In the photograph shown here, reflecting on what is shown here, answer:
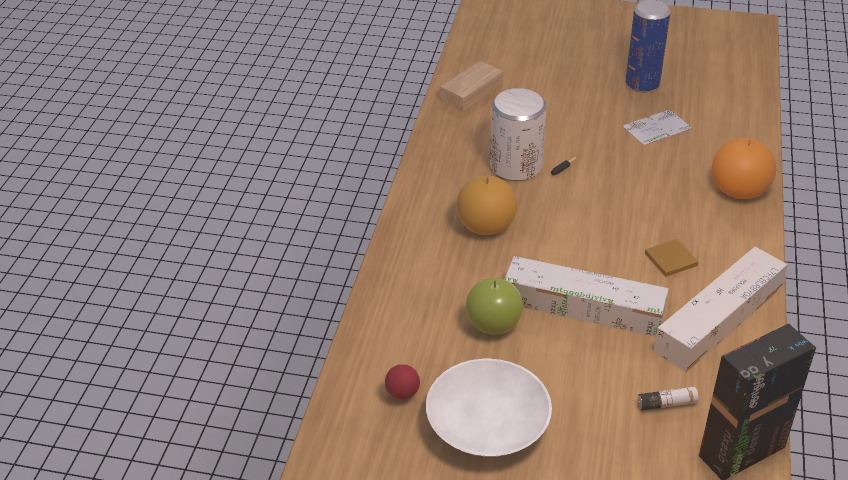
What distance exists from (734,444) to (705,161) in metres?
0.56

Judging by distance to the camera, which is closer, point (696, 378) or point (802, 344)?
point (802, 344)

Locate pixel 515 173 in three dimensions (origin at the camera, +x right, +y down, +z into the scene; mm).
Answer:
(126, -92, 1565)

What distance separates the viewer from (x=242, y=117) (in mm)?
3125

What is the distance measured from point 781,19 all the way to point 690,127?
6.547ft

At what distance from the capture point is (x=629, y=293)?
135.4cm

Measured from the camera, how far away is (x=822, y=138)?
3010 millimetres

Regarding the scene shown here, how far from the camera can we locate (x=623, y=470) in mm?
1209

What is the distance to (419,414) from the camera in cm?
127.1

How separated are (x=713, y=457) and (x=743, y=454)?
3.1 cm

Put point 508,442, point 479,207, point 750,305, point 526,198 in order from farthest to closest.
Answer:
point 526,198 → point 479,207 → point 750,305 → point 508,442

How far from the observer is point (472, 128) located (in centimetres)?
167.4

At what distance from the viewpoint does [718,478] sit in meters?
1.20

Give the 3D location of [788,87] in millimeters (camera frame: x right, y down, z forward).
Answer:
(1025, -429, 3190)

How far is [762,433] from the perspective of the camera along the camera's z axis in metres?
1.18

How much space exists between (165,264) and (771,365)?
6.049 feet

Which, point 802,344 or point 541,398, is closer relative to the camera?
point 802,344
